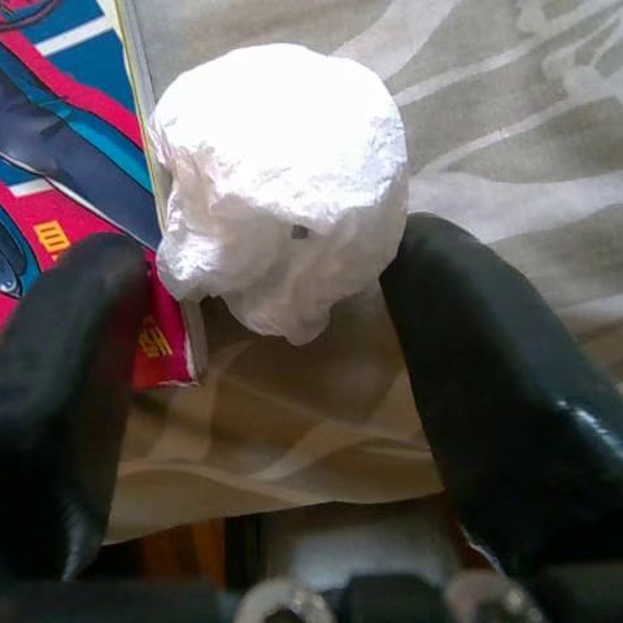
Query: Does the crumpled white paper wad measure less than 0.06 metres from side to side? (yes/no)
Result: Yes.
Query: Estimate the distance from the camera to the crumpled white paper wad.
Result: About 0.075 metres.
